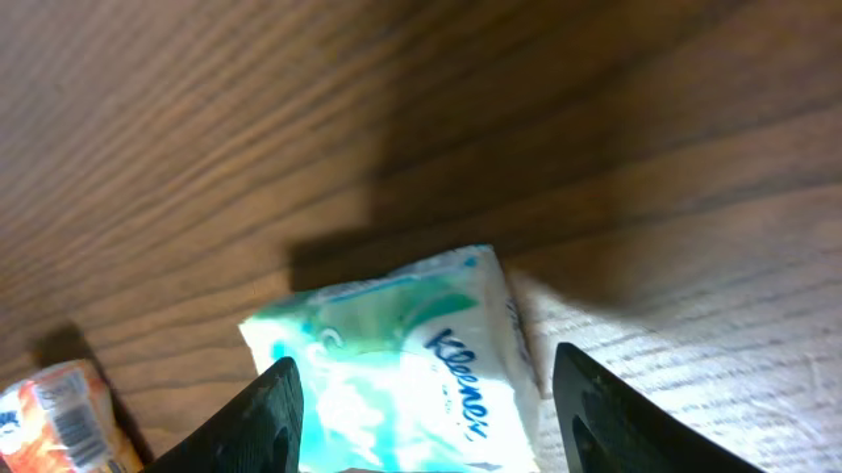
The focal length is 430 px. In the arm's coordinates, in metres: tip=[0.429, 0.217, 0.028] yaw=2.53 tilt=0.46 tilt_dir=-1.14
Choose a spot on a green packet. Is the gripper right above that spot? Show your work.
Green packet: at (404, 346)
Going straight down, the gripper lands at: (422, 382)
Offset right in the image ≈ -0.005 m
Offset up in the image ≈ 0.009 m
Image right, in the arm's axes = (cos(yaw), sin(yaw)) = (cos(2.53), sin(2.53)) = (-0.819, 0.574)
Image up, in the arm's axes = (-sin(yaw), cos(yaw)) = (-0.574, -0.819)
Move = offset right × image right + offset up × image up = -0.005 × (-0.819, 0.574) + 0.009 × (-0.574, -0.819) = (-0.001, -0.010) m
Goal = tip + move = (0.429, 0.217) + (-0.001, -0.010) = (0.428, 0.207) m
Length of the move = √((-0.001)² + (-0.010)²) = 0.010 m
Lined up (within 0.02 m)? 0.010 < 0.02, so yes
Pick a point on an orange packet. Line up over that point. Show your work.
Orange packet: at (62, 435)
Going straight down, the gripper lands at: (422, 382)
Offset right in the image ≈ -0.172 m
Offset up in the image ≈ -0.070 m
Image right, in the arm's axes = (cos(yaw), sin(yaw)) = (cos(2.53), sin(2.53)) = (-0.819, 0.574)
Image up, in the arm's axes = (-sin(yaw), cos(yaw)) = (-0.574, -0.819)
Move = offset right × image right + offset up × image up = -0.172 × (-0.819, 0.574) + (-0.070) × (-0.574, -0.819) = (0.181, -0.041) m
Goal = tip + move = (0.429, 0.217) + (0.181, -0.041) = (0.610, 0.176) m
Length of the move = √(0.181² + (-0.041)²) = 0.186 m
Already lined up (within 0.02 m)? 0.186 ≥ 0.02, so no
